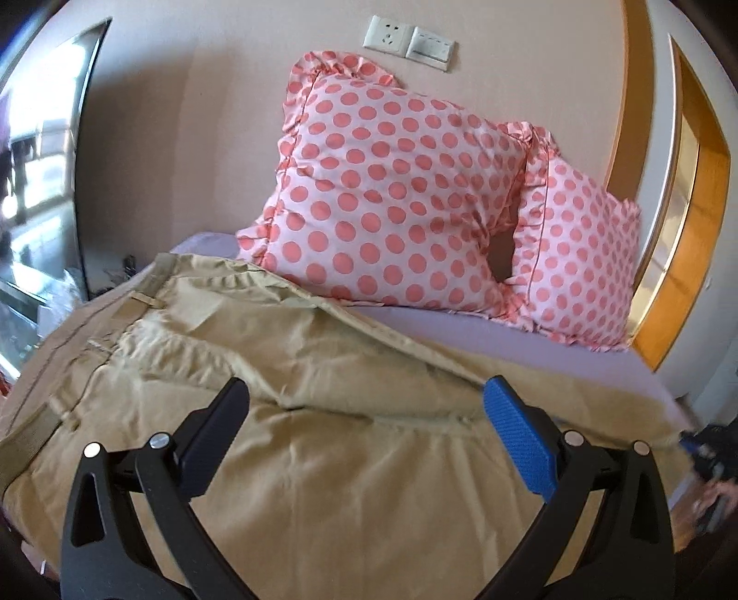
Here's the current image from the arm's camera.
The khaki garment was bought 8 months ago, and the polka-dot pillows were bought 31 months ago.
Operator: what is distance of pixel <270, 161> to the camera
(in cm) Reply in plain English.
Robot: In this image, the depth of pixel <270, 161> is roughly 48.5 cm.
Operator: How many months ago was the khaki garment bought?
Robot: The khaki garment was bought 8 months ago.
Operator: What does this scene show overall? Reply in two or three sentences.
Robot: A khaki garment is spread out over a bed with a lilac cover, with pink polka-dot pillows propped against the wall behind it. A glossy dark screen stands on the left and an orange-brown wooden frame is on the right. Black gripper fingers with blue pads reach in from the bottom.
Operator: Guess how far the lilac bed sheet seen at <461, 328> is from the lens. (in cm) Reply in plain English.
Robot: The depth of the lilac bed sheet seen at <461, 328> is 41.8 cm.
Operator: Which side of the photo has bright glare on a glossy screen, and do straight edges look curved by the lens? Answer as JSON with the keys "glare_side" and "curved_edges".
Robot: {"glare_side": "left", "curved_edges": true}
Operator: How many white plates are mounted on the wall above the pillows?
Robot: There are two white plates on the wall.
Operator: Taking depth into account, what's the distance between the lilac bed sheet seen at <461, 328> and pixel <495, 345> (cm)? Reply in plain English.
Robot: The lilac bed sheet seen at <461, 328> and pixel <495, 345> are 6.0 cm apart.
